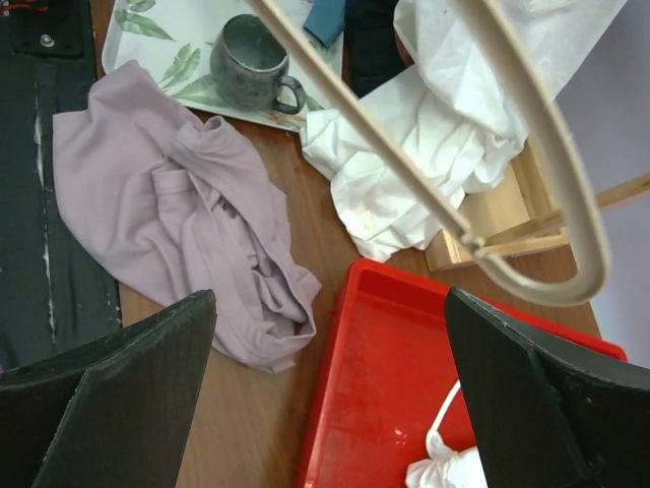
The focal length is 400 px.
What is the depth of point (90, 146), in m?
0.443
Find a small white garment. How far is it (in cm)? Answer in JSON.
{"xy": [448, 111], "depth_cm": 50.4}
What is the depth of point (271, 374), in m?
0.461
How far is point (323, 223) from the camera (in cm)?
53.5
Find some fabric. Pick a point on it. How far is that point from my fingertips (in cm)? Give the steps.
Where the fingertips would meet: at (329, 298), depth ≈ 14.9 cm
Fabric: at (168, 197), depth ≈ 43.6 cm
Forward = object depth - fingertip depth = 43.6 - 14.9 = 28.7 cm
Right of the fingertips ≈ -17.9 cm
Down from the fingertips ≈ -7.5 cm
Distance = sqrt(forward^2 + right^2 + down^2) = sqrt(28.7^2 + (-17.9)^2 + (-7.5)^2) = 34.6 cm
